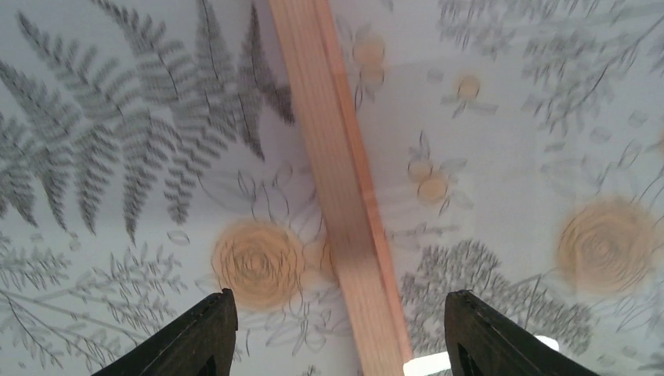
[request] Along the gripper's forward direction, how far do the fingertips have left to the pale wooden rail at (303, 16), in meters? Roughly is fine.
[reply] Approx. 0.07 m.
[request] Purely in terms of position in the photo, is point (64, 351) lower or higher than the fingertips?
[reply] In the photo, point (64, 351) appears lower than the fingertips.
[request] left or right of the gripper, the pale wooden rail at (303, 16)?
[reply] That's left.
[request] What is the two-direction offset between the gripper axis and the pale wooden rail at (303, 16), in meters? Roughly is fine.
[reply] Move the gripper 0.01 m left and 0.08 m up.
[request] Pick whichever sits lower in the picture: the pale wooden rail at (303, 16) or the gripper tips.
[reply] The gripper tips are lower in the picture.
